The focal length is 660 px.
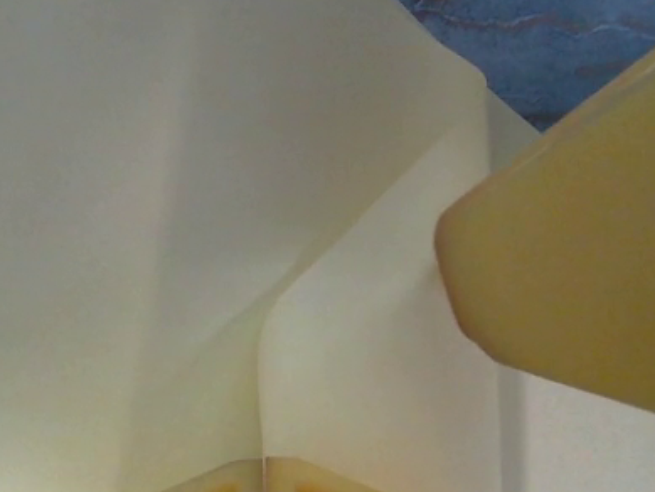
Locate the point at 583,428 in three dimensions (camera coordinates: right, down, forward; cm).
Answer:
(4.3, 3.1, 11.7)

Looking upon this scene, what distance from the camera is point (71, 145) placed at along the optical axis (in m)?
0.089

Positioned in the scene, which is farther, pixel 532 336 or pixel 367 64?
pixel 367 64

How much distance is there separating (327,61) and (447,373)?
0.053 metres

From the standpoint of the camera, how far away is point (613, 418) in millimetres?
120

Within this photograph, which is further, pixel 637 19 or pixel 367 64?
pixel 637 19

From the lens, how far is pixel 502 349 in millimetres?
68

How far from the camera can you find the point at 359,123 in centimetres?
10.6

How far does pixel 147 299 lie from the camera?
91 mm

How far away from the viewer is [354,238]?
0.104m

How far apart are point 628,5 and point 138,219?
0.330 ft

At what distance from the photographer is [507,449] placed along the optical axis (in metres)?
0.111

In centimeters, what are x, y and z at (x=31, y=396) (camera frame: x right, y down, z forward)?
(-3.9, 2.0, 8.4)

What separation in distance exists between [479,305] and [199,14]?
6.1cm

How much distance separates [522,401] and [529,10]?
2.68 inches

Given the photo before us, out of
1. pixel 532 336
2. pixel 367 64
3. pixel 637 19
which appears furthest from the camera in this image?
pixel 637 19

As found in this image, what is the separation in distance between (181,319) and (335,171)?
33 millimetres

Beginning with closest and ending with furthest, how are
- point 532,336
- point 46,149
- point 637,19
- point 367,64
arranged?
point 532,336
point 46,149
point 367,64
point 637,19

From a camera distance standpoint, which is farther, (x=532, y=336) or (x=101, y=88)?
(x=101, y=88)

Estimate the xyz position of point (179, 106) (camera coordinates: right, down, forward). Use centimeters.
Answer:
(-2.2, -2.0, 9.5)

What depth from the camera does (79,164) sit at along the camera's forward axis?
0.089 metres

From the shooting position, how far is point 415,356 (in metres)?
0.106

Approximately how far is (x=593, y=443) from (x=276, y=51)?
0.084m
